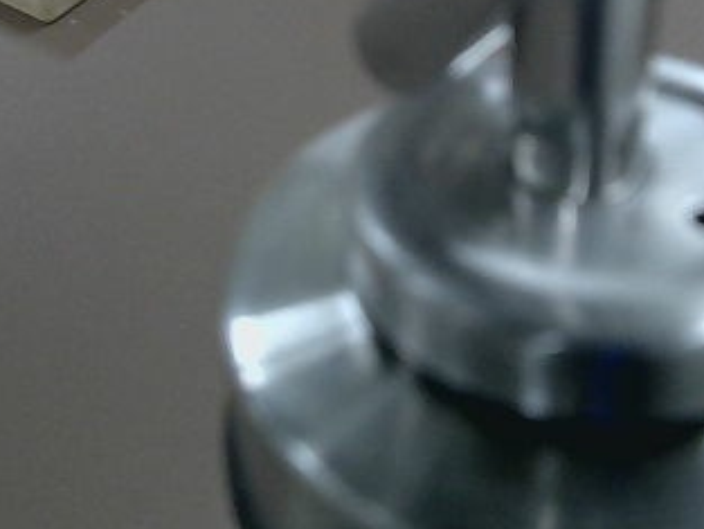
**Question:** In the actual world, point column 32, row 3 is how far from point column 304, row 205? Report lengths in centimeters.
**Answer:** 27.0

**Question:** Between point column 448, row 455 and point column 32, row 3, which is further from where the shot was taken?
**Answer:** point column 32, row 3

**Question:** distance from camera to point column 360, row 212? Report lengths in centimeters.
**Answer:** 13.6

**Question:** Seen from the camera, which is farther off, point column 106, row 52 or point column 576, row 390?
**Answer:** point column 106, row 52

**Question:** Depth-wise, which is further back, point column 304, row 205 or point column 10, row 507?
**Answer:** point column 10, row 507

